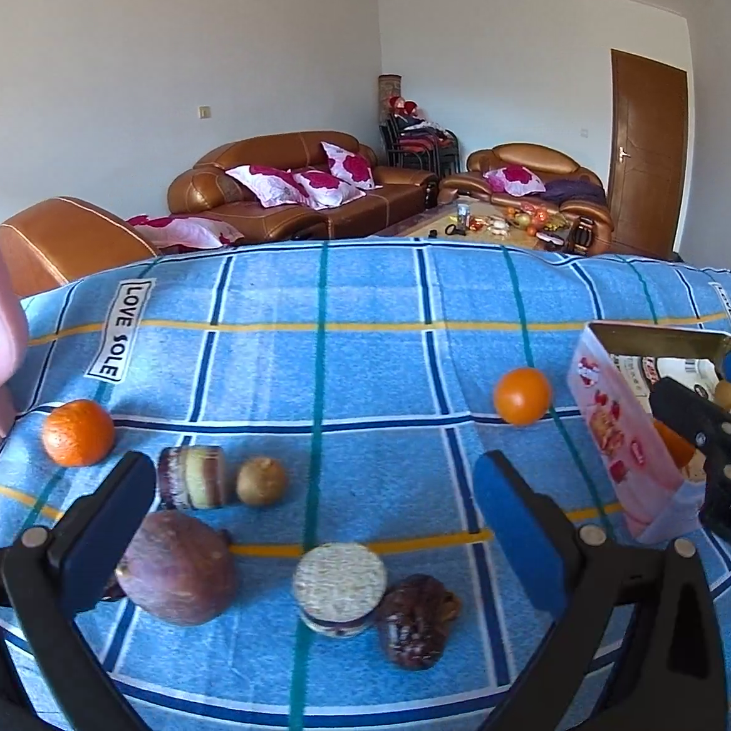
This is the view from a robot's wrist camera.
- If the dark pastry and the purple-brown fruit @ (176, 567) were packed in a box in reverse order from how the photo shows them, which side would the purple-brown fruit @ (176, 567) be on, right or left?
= right
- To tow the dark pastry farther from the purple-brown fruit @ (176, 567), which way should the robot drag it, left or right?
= right
